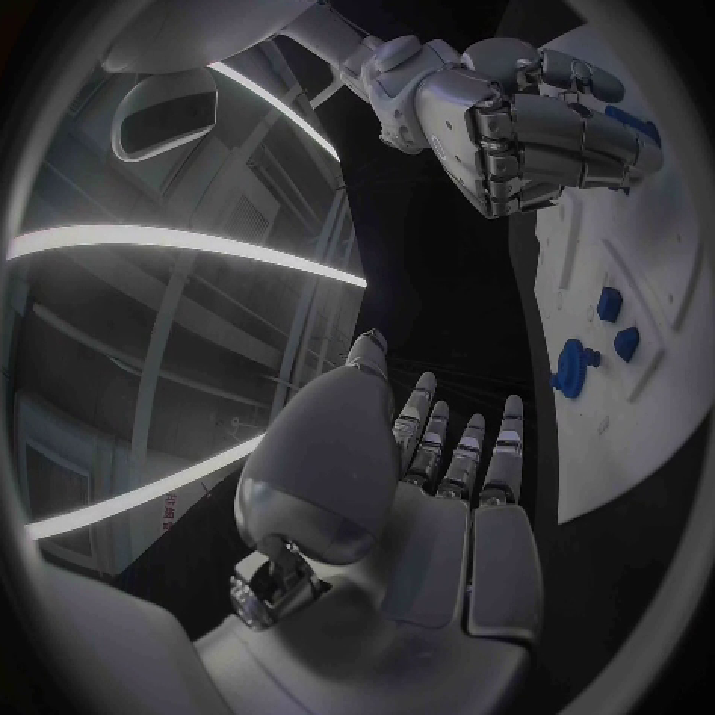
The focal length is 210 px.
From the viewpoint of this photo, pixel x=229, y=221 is 186 cm away.
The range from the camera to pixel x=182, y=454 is 179 cm.
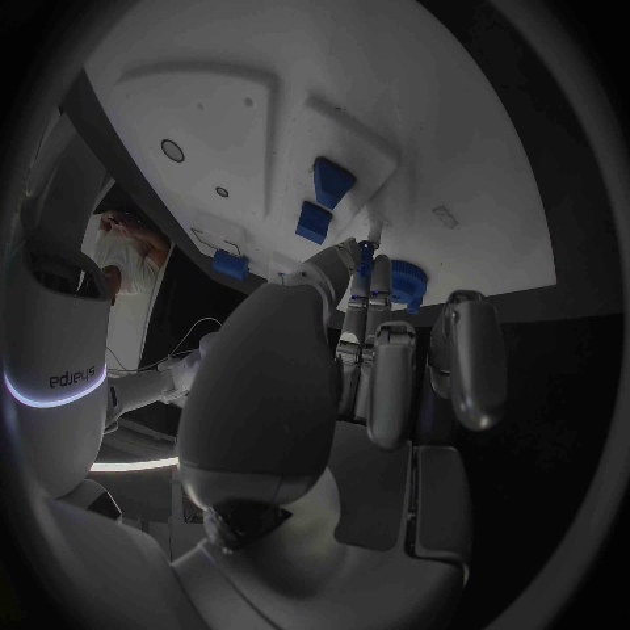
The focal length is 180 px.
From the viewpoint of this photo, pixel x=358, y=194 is 9 cm away.
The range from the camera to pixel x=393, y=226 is 12 cm.
